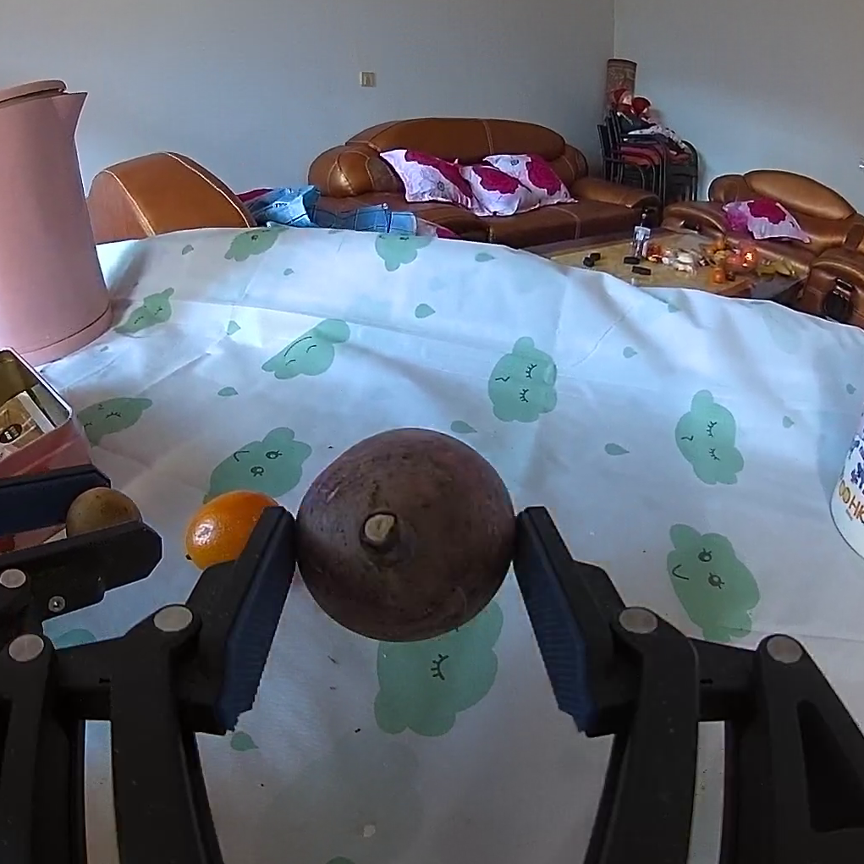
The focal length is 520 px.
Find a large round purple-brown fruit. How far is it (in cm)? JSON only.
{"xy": [405, 535], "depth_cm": 9.8}
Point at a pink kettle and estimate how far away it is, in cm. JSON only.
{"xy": [13, 224], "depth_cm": 31.0}
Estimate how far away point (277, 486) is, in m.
0.242
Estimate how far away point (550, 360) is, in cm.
32.3
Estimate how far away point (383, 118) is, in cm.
276.0
